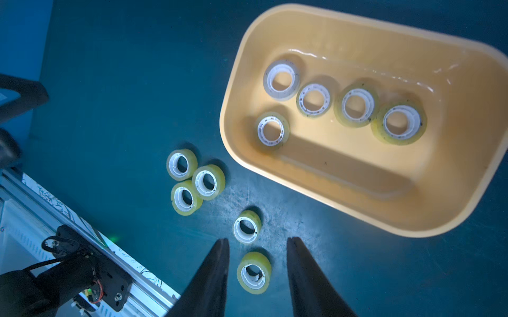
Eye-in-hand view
Along the gripper's pointing direction, the end tape roll seen at (x=182, y=207) lies ahead of the fingertips by 6in.
The lateral move that lines the hand up with the end tape roll seen at (x=182, y=207) is 4in left.
